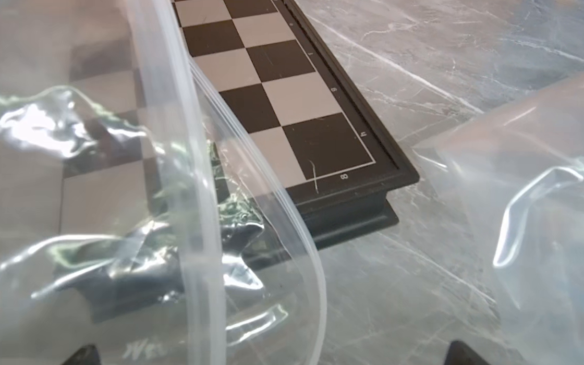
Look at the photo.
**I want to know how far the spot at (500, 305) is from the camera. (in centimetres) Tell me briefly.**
The depth of the spot at (500, 305) is 17.4 cm.

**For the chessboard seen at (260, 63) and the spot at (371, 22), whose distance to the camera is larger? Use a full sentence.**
When the chessboard seen at (260, 63) and the spot at (371, 22) are compared by camera distance, the farther is the spot at (371, 22).

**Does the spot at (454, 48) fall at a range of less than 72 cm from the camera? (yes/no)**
yes

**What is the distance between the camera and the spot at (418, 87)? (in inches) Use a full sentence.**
Along the camera's viewing axis, the spot at (418, 87) is 10.6 in out.

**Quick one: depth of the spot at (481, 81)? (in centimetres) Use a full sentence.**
Looking through the camera, the spot at (481, 81) is about 27.8 cm away.

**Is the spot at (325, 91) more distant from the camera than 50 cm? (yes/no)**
no

